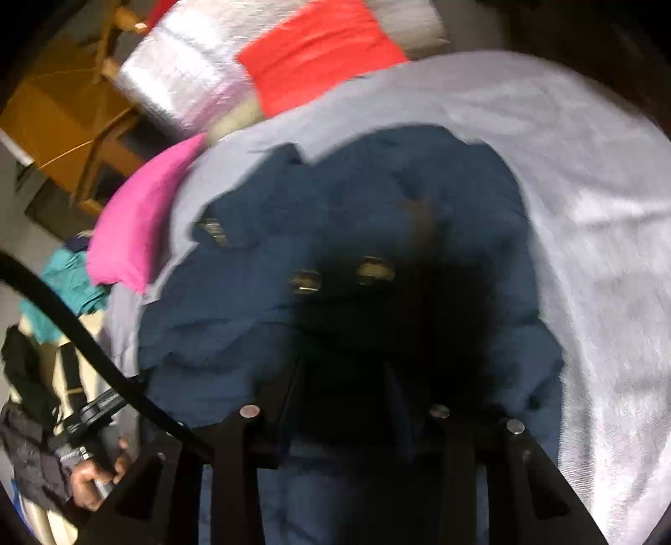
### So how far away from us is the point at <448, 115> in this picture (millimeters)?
Maybe 218mm.

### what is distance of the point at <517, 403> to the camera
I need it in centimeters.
Roughly 7.7cm.

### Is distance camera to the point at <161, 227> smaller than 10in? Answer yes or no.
No

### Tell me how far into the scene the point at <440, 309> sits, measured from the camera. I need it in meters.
Close to 0.106m.

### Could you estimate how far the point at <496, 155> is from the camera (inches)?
Roughly 5.0in from the viewpoint.

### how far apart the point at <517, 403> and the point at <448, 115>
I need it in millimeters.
About 287mm.

